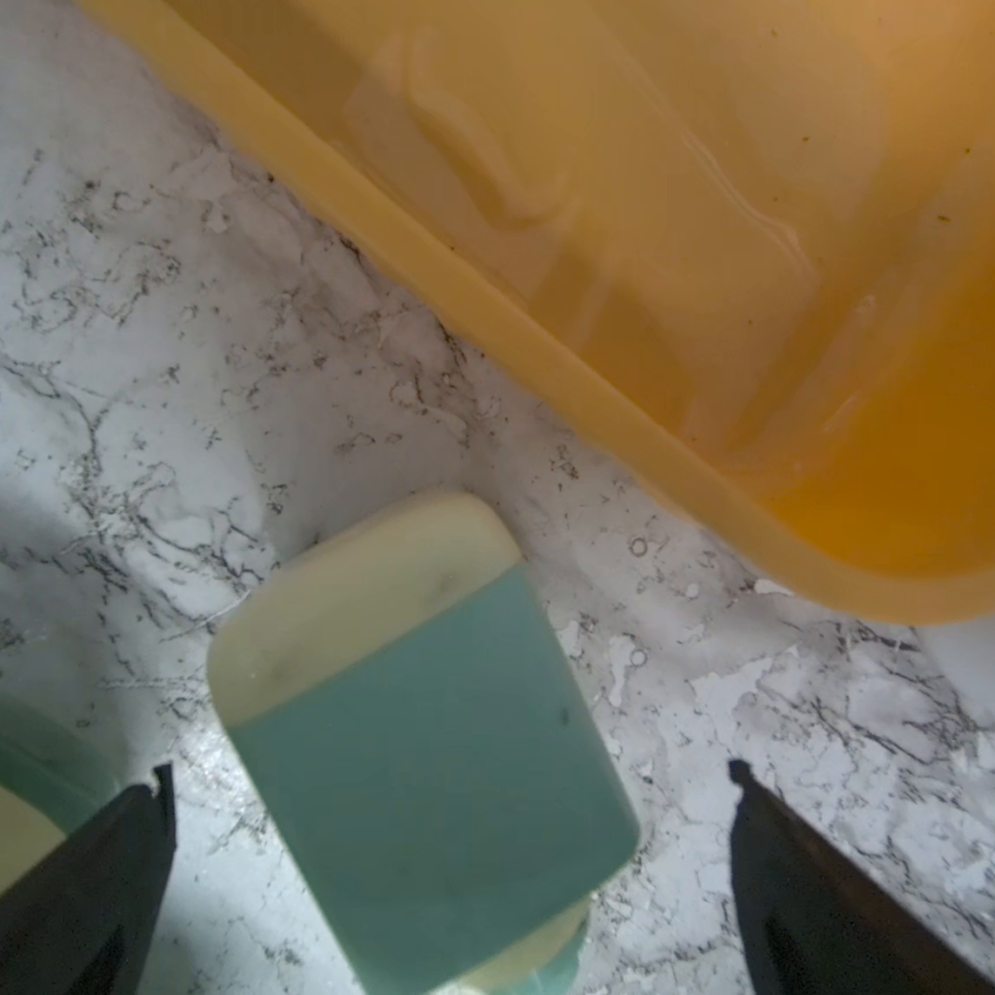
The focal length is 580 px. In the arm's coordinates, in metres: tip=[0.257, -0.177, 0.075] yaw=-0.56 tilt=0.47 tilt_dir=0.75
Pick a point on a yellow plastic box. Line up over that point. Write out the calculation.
Yellow plastic box: pixel (831, 214)
Going straight down, the gripper lands at: (435, 813)
Error right in the image ≈ 0.128 m
Error up in the image ≈ 0.124 m
Image right, in the arm's axes = (cos(yaw), sin(yaw)) = (cos(-0.56), sin(-0.56)) = (0.847, -0.531)
Image up, in the arm's axes = (-sin(yaw), cos(yaw)) = (0.531, 0.847)
Move = error right · image right + error up · image up = 0.128 · (0.847, -0.531) + 0.124 · (0.531, 0.847) = (0.174, 0.037) m
Goal = tip + move = (0.257, -0.177) + (0.174, 0.037) = (0.431, -0.140) m
Length of the move = √(0.174² + 0.037²) = 0.178 m
Lined up before moving (within 0.02 m)? 0.178 ≥ 0.02, so no
